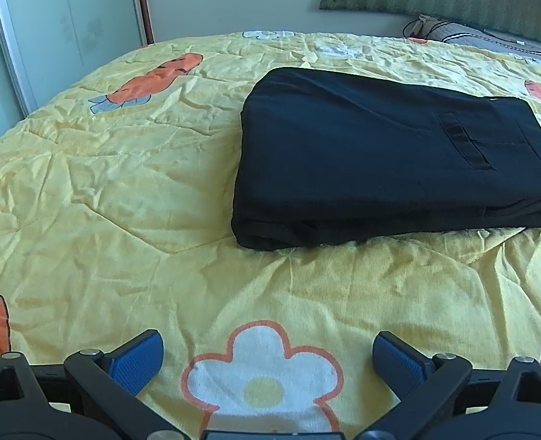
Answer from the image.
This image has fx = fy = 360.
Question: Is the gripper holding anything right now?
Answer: No, its jaws are open and there is nothing between them.

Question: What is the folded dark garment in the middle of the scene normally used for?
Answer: Wearing as clothing

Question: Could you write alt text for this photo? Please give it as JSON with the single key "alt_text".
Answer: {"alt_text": "An open gripper in front of a folded dark garment lying on a yellow flower-patterned bedspread"}

Question: Is pixel <417, 394> at a shallower depth than the yellow bedspread at pixel <83, 215>?
Answer: Yes

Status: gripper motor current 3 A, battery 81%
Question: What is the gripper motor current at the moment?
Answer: 3 A

Question: Could you estimate how far the black pants at pixel <393, 162> is from the camera in m? Answer in a sentence.
Answer: Its depth is about 0.219 m.

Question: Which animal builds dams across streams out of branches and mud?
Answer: The beaver

Question: Which sits closer to the camera, pixel <539, 39> or pixel <31, 48>, in this frame? Answer in a sentence.
Answer: That would be pixel <31, 48>.

